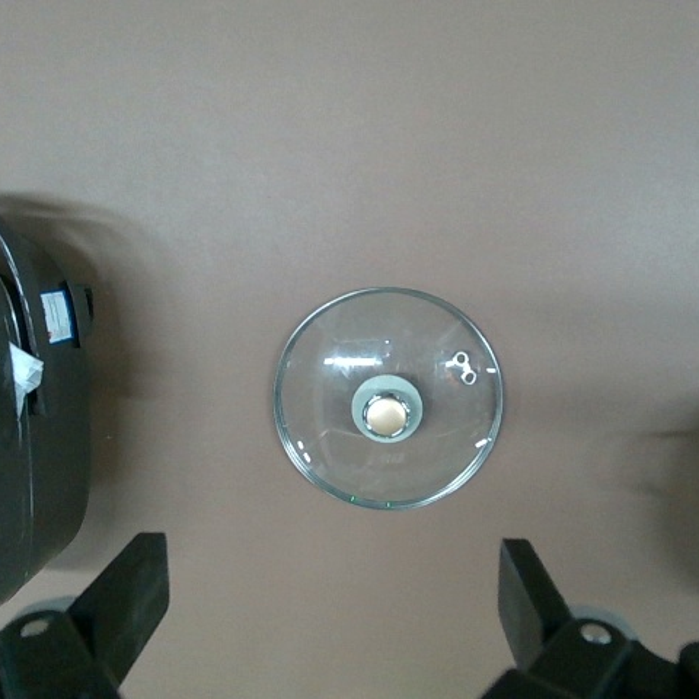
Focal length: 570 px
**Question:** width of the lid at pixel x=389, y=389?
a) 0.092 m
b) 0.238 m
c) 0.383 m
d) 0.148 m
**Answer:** b) 0.238 m

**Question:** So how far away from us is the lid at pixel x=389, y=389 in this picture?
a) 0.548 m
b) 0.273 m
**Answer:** a) 0.548 m

